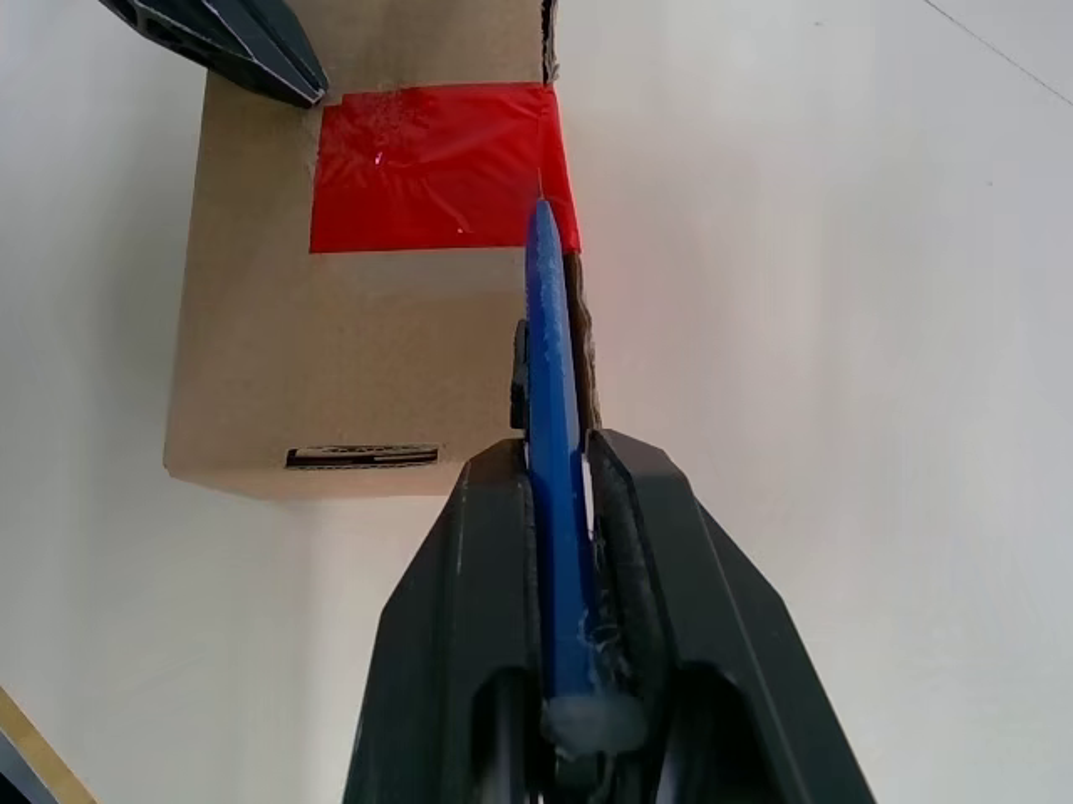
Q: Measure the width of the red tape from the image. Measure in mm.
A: The red tape is approximately 59 millimeters in width.
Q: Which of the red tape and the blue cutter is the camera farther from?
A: Given the red tape and the blue cutter, the farther one from the lens is the red tape.
